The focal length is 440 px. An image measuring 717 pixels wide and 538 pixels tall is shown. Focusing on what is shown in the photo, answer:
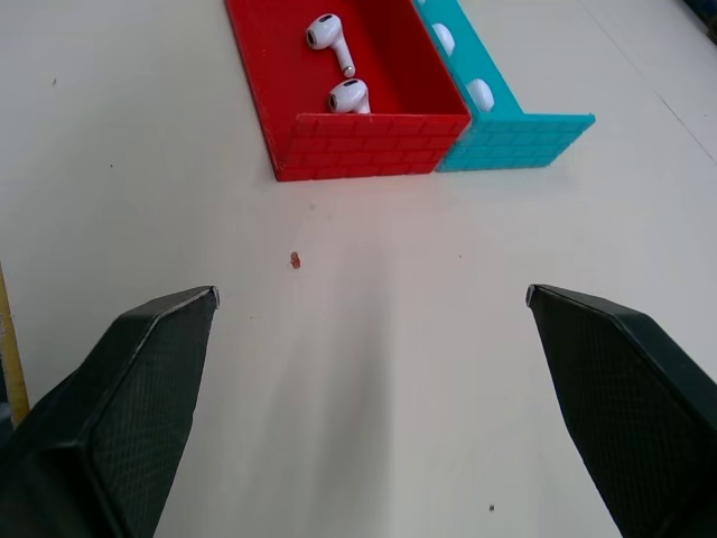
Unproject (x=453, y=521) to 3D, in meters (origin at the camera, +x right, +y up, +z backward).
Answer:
(0.030, -0.078, -0.134)

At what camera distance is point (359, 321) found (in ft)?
0.517

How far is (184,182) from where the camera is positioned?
0.159m

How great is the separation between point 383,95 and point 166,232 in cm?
12.9

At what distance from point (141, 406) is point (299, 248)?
104 mm

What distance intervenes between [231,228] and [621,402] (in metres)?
0.128

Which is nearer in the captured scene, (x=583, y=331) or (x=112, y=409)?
(x=112, y=409)

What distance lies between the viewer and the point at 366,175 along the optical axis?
192 millimetres

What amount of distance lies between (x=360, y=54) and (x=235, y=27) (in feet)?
0.211

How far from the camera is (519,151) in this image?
225 millimetres

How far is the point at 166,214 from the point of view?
0.495 feet

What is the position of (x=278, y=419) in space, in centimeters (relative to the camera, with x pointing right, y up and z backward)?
(-2.3, -4.5, -13.1)

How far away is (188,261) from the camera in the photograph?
145mm

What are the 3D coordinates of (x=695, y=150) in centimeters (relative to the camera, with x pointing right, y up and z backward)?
(25.5, 8.8, -32.7)

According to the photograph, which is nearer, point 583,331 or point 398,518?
point 583,331

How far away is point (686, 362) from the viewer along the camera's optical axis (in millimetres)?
62

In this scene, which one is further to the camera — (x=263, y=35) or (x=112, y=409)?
(x=263, y=35)

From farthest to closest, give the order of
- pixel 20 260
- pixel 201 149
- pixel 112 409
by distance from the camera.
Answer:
pixel 201 149, pixel 20 260, pixel 112 409

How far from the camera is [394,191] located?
194mm

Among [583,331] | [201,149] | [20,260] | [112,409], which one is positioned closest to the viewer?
[112,409]

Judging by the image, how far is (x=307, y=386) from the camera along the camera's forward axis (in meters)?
0.140

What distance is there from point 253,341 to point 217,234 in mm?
41

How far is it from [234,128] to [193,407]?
0.127m
